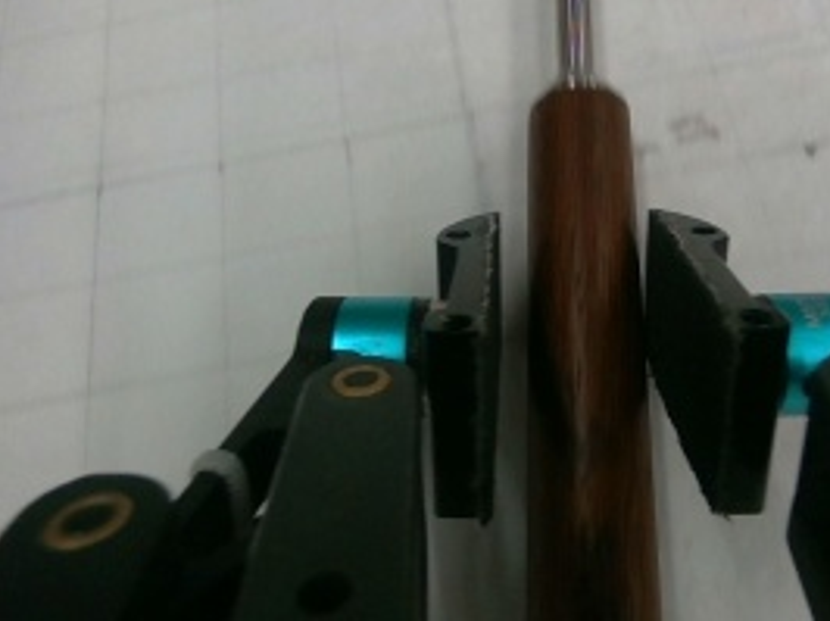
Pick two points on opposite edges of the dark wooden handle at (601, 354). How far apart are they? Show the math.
Physical size ≈ 1.4 cm
Opposite edges: (532, 354), (641, 354)
Apparent size = 641 − 532 = 109 px
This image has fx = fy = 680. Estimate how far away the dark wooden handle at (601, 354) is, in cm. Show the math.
Depth = focal length × physical size / apparent size = 680 × 1.4 / 109 = 8.7 cm
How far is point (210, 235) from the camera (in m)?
0.123
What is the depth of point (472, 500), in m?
0.073
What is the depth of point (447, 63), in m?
0.134
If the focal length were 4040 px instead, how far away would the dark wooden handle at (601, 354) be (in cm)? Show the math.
Depth = focal length × physical size / apparent size = 4040 × 1.4 / 109 = 51.9 cm
